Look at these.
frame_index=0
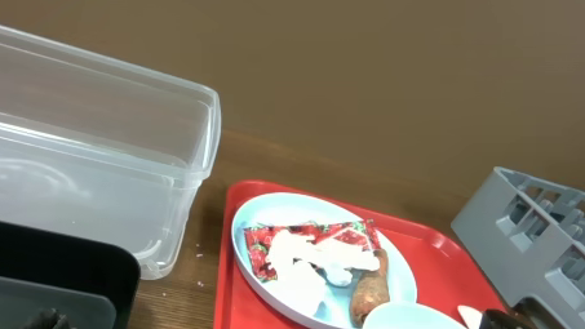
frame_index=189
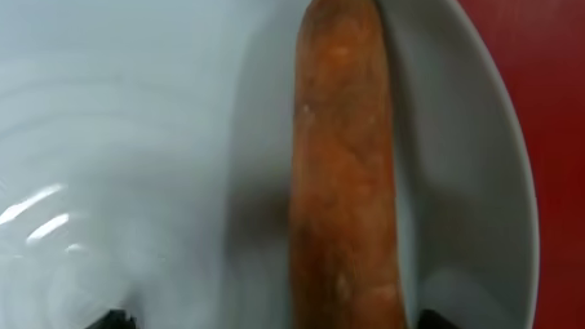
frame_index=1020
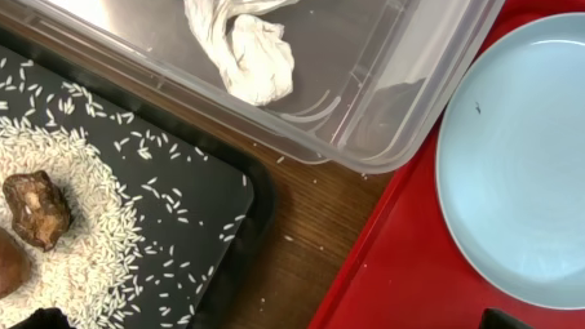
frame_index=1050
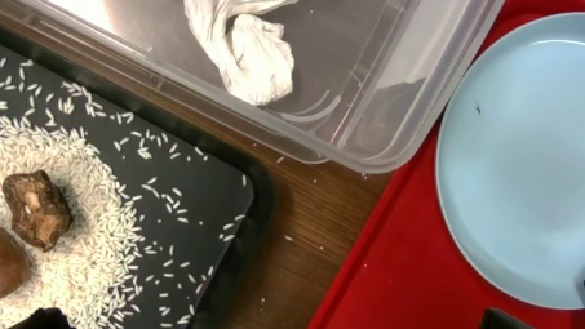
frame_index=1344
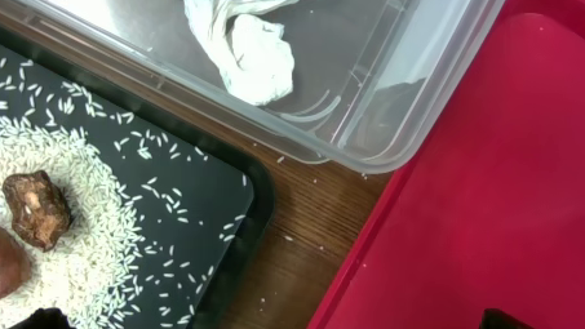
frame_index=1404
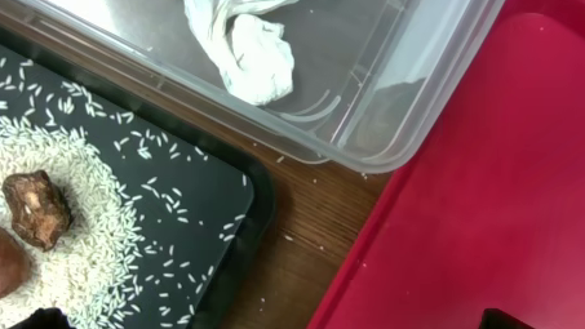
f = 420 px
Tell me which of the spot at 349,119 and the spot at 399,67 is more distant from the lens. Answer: The spot at 349,119
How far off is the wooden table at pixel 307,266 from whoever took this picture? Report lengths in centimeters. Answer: 26.7 centimeters
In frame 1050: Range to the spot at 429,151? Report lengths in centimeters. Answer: 27.2 centimeters
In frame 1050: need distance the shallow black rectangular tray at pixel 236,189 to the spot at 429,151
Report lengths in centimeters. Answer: 12.5 centimeters
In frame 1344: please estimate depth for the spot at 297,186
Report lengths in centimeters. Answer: 26.5 centimeters
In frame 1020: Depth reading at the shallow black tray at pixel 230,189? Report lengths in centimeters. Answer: 25.7 centimeters
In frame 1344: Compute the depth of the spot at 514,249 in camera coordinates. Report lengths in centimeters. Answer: 28.3 centimeters
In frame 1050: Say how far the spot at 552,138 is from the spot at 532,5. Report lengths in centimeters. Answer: 8.7 centimeters
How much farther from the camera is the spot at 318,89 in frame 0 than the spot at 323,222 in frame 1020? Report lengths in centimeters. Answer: 33.7 centimeters
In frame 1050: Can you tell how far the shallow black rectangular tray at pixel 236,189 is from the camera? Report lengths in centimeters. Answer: 25.8 centimeters
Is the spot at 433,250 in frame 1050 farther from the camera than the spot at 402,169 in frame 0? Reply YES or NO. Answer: NO
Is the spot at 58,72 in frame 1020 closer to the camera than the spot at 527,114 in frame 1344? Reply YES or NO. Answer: YES
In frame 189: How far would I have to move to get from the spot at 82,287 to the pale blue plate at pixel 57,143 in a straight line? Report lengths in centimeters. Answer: 3.2 centimeters
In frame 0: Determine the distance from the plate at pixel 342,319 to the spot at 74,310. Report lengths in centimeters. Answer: 20.5 centimeters
